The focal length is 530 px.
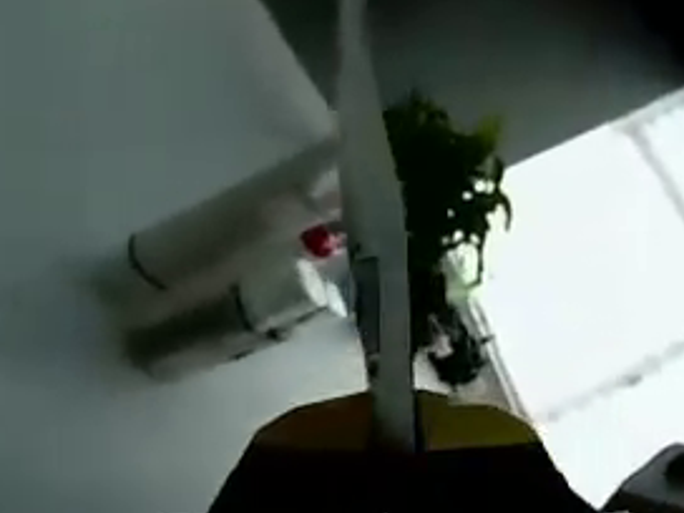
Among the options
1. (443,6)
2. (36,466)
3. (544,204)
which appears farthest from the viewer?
(443,6)

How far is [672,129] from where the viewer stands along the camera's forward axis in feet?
7.235

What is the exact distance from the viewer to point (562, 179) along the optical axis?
2356 mm

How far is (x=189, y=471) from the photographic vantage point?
30.2cm

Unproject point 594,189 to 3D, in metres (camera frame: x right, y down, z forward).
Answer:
(1.182, -0.283, 2.287)

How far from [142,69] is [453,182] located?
2.303 ft

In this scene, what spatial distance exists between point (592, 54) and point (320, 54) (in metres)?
1.525

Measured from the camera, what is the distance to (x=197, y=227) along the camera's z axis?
0.277 metres

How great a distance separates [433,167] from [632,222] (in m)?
1.646

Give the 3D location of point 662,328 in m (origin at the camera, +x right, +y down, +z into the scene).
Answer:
(1.384, 0.366, 2.024)

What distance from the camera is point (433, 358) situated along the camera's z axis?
145.6 centimetres

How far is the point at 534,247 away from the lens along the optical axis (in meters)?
2.326

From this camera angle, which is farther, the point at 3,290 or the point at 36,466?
the point at 3,290

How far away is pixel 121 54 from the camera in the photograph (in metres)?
0.417

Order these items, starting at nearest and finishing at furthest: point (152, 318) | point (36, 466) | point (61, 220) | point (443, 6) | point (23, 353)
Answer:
point (36, 466) < point (23, 353) < point (61, 220) < point (152, 318) < point (443, 6)

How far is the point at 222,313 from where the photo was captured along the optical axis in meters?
0.285

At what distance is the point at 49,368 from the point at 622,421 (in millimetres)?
2304

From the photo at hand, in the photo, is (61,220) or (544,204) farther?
(544,204)

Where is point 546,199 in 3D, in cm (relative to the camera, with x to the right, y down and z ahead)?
(95.7, -24.6, 235.4)

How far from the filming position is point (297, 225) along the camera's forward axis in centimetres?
28.0

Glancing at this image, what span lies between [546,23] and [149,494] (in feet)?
9.556

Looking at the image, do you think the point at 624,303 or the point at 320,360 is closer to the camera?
the point at 320,360

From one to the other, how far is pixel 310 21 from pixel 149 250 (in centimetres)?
301.6
